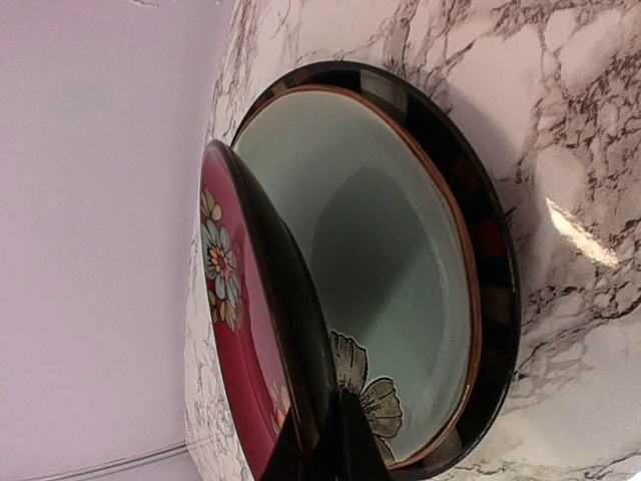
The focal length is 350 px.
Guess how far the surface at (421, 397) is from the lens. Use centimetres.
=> Somewhere near 12.2 centimetres.
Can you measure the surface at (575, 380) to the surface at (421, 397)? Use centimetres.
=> Roughly 6.1 centimetres.
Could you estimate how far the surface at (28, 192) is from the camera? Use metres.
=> Maybe 0.277 metres.
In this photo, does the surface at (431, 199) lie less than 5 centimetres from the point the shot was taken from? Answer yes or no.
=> no
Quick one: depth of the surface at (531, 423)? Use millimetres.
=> The depth is 107 millimetres.
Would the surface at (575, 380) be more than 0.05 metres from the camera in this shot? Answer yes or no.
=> yes
